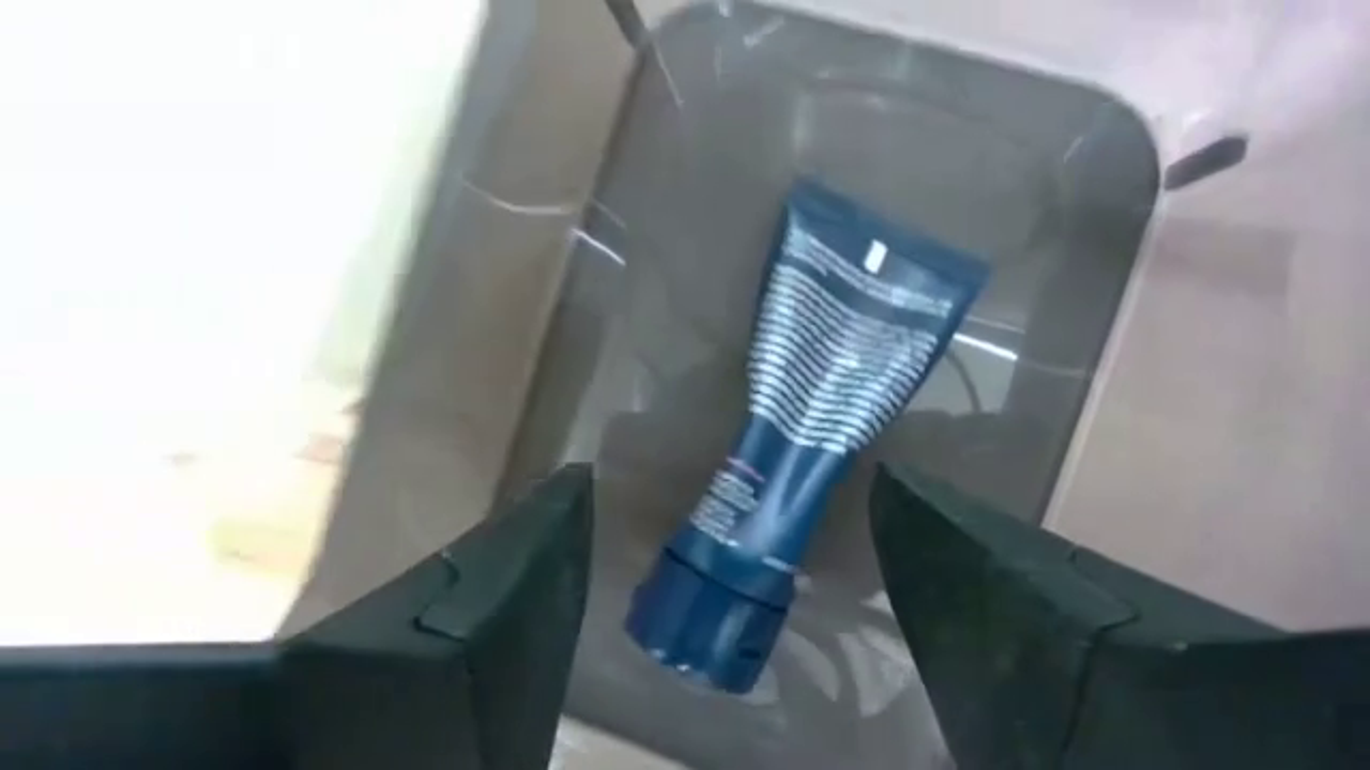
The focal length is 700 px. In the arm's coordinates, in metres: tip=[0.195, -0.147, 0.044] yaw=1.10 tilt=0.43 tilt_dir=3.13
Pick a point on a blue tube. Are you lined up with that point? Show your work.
Blue tube: pixel (812, 430)
Going straight down, the gripper lands at: (767, 476)
Error right in the image ≈ 0.009 m
Error up in the image ≈ 0.009 m
Image right, in the arm's axes = (cos(yaw), sin(yaw)) = (cos(1.10), sin(1.10)) = (0.454, 0.891)
Image up, in the arm's axes = (-sin(yaw), cos(yaw)) = (-0.891, 0.454)
Move = error right × image right + error up × image up = 0.009 × (0.454, 0.891) + 0.009 × (-0.891, 0.454) = (-0.004, 0.012) m
Target = tip + move = (0.195, -0.147) + (-0.004, 0.012) = (0.191, -0.135) m
Distance to move = √((-0.004)² + 0.012²) = 0.013 m
Lined up (within 0.02 m)? 0.013 < 0.02, so yes
